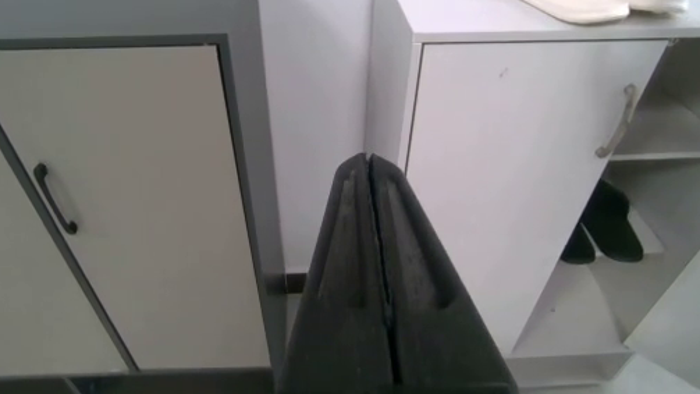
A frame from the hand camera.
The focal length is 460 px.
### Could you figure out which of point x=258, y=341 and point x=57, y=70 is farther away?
point x=258, y=341

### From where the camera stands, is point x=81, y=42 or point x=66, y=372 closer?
point x=81, y=42

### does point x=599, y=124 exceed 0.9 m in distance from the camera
no

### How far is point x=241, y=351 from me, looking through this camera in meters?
0.730 m

